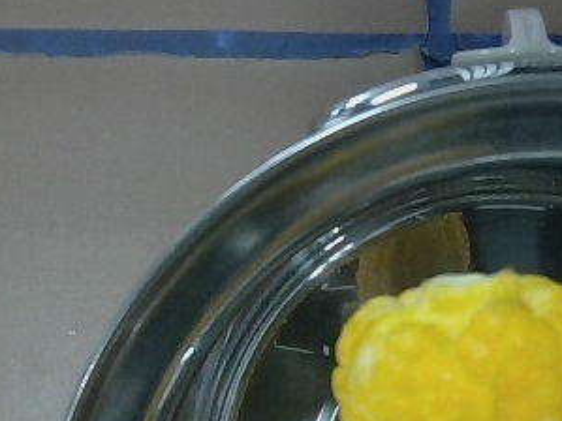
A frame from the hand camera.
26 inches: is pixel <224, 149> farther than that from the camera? no
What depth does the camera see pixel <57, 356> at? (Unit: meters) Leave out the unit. 0.333
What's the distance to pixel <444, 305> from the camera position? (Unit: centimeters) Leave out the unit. 15.1
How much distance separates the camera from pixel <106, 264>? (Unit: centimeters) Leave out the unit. 33.1
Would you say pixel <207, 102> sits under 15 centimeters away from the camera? no
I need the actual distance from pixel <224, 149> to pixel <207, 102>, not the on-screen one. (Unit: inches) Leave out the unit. 0.7
